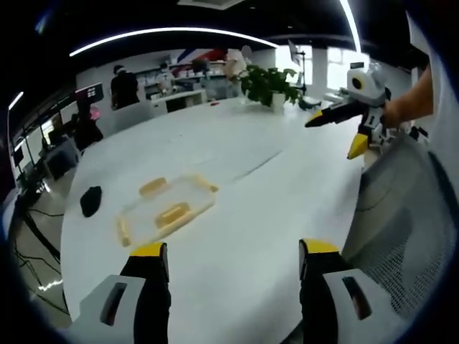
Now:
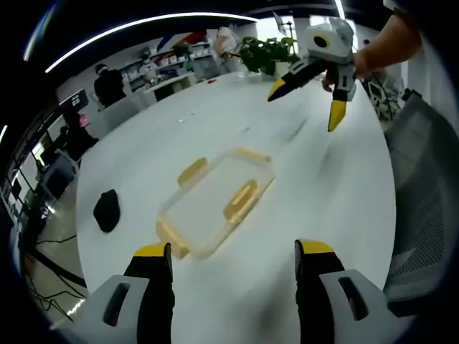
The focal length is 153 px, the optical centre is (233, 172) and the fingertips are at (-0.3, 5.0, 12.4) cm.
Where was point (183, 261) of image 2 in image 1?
[126, 249]
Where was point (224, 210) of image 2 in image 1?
[156, 220]
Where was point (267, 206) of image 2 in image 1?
[197, 226]
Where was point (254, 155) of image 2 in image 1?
[204, 183]
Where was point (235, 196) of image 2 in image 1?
[166, 212]
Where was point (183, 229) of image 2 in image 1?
[133, 227]
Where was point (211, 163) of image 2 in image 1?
[171, 182]
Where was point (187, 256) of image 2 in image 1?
[129, 247]
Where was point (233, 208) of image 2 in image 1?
[164, 220]
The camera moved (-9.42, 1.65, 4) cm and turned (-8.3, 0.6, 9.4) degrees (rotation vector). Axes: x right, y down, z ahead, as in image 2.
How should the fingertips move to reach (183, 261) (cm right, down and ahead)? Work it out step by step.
Match in image 1: (126, 249)
Lens distortion: too large to triangulate
Depth by eye ≈ 15.5 cm
Right of the camera ≈ -6.0 cm
Down from the camera ≈ 10.7 cm
From the fingertips = (right, down, depth) - fingertips = (-6.0, 10.7, 15.5) - (-0.3, 5.0, 12.4) = (-5.7, 5.7, 3.1) cm
Would the fingertips close on that exact spot? no
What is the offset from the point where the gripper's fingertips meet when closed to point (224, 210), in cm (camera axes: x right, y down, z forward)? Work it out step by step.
Match in image 1: (156, 220)
Lens distortion: too large to triangulate
Depth by eye ≈ 16.4 cm
Right of the camera = (x - centre x) × depth / focal length = (224 - 233) × 16.4 / 153 = -1.0 cm
Down from the camera = (y - centre y) × depth / focal length = (210 - 172) × 16.4 / 153 = 4.1 cm
From the fingertips = (right, down, depth) - fingertips = (-1.0, 4.1, 16.4) - (-0.3, 5.0, 12.4) = (-0.7, -0.9, 4.0) cm
Would the fingertips close on that exact spot? no
